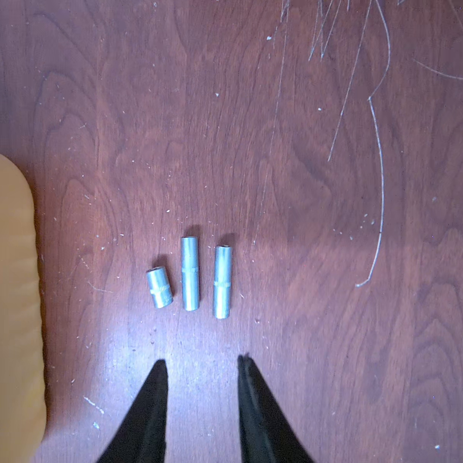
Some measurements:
> Robot, how far are your fingertips from the short socket @ [161, 291]?
a. 3.4 inches
b. 1.7 inches
a
